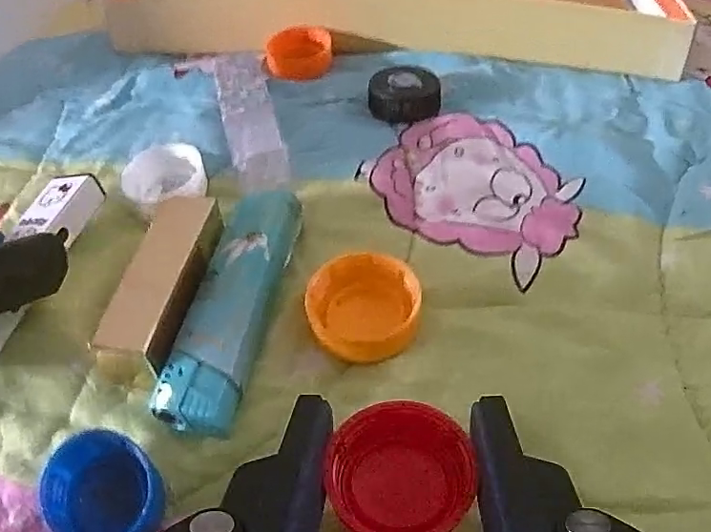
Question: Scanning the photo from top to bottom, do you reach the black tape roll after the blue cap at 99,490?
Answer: no

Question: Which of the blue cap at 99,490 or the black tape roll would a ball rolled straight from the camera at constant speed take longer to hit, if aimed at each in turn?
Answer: the black tape roll

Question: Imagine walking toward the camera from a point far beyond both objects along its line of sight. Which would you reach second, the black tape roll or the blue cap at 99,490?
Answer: the blue cap

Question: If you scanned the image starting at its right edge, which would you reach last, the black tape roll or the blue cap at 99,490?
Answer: the blue cap

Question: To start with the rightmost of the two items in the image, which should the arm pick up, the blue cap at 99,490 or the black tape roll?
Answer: the black tape roll

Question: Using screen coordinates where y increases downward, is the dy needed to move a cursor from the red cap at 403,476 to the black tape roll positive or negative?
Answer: negative

